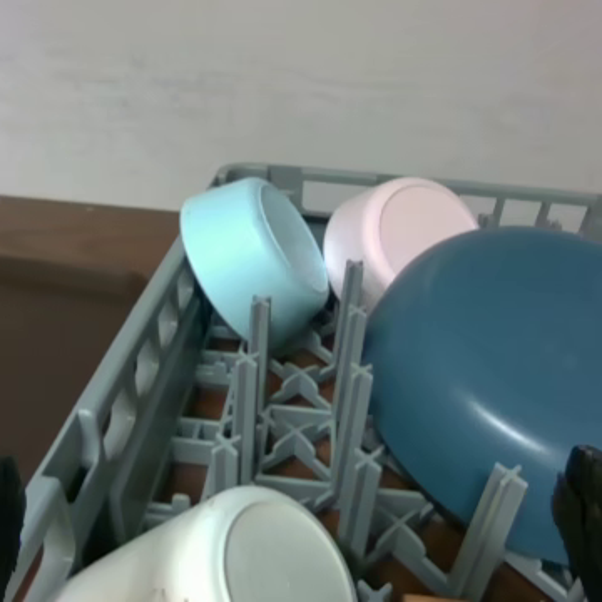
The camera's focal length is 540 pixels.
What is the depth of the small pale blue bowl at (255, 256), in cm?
34.7
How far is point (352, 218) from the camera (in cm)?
37.9
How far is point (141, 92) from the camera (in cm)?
56.0
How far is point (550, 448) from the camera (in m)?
0.222
